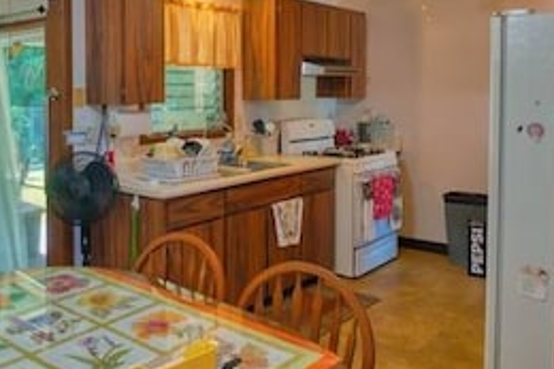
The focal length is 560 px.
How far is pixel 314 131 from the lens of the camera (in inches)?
197

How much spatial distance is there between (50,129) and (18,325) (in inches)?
65.1

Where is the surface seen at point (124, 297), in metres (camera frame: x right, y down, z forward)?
(-0.53, 0.38, 1.93)

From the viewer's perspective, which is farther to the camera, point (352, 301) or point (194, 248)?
point (194, 248)

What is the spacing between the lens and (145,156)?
3.47 meters

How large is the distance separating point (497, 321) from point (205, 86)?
2.40 metres

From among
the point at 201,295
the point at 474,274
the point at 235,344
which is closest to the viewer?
the point at 235,344

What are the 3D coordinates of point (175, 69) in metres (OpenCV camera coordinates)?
(-0.75, -0.84, 3.95)

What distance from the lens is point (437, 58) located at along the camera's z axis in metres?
5.19

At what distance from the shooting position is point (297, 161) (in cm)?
435

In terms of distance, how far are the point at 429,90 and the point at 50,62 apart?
3.45m

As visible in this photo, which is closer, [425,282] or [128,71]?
[128,71]

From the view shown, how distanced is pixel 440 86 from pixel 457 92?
145 mm

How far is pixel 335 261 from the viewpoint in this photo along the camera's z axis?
15.0ft

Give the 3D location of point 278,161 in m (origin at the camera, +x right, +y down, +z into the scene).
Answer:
(-0.03, -0.20, 4.36)

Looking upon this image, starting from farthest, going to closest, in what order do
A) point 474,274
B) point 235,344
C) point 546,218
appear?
1. point 474,274
2. point 546,218
3. point 235,344

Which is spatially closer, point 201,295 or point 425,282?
point 201,295

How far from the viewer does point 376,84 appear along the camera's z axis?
218 inches

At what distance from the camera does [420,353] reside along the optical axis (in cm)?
345

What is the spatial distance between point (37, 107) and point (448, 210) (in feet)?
11.1

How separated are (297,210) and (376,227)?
3.25 feet

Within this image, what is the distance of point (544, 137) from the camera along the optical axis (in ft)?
8.74

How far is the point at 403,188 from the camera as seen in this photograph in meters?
5.50
